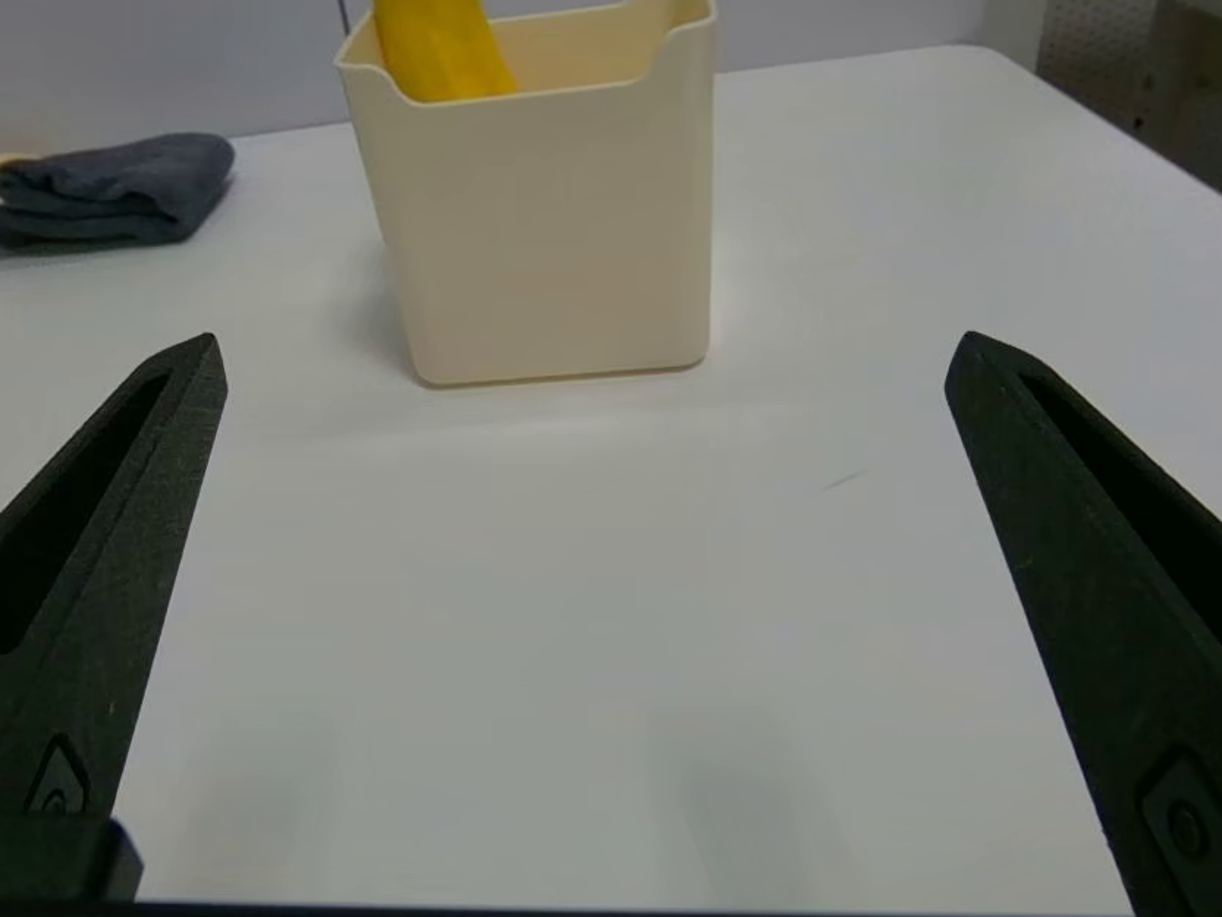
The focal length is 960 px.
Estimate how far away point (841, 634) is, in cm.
24.1
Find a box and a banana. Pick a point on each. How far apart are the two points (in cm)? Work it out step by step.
Box: at (542, 188), depth ≈ 30.1 cm
Banana: at (443, 59), depth ≈ 33.8 cm
Difference in the image plane ≈ 6.4 cm
Depth difference = 33.8 - 30.1 = 3.7 cm
Total distance = sqrt(difference in the image plane^2 + depth difference^2) = sqrt(6.4^2 + 3.7^2) = 7.4 cm
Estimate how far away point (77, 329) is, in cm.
45.1
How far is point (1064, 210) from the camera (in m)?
0.410
